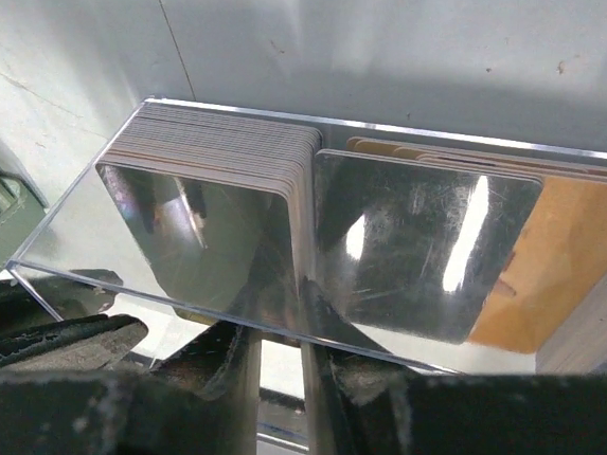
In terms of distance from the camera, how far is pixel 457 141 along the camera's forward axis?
0.382ft

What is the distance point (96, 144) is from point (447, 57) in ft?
0.39

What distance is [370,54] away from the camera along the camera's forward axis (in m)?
0.11

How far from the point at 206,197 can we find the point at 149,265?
2.1 centimetres

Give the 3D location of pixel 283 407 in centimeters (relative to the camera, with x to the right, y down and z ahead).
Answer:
(-1.6, 13.6, 33.9)

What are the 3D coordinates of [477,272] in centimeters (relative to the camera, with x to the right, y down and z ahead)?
(4.8, 1.3, 12.9)

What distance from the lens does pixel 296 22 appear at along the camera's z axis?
0.10m

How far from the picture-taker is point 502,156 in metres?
0.11

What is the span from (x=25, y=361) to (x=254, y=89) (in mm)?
89

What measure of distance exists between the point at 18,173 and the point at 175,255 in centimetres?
12.4

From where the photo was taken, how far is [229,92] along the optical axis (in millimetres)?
125

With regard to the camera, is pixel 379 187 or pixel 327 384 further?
pixel 379 187

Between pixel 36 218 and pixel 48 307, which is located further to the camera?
pixel 36 218

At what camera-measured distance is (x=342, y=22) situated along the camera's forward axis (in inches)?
4.00

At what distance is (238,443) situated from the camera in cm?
6.7

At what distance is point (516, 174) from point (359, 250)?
0.04 m

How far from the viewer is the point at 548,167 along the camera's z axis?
10.7 cm

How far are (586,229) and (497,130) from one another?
0.03 m

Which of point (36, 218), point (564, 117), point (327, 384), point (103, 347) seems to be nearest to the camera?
point (327, 384)

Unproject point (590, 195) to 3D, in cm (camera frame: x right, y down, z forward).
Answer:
(6.5, -0.7, 10.6)

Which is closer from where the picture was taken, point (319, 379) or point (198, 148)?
point (319, 379)

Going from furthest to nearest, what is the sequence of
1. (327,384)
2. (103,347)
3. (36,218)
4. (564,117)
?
(36,218) > (103,347) > (564,117) > (327,384)

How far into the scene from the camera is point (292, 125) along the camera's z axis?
123 mm
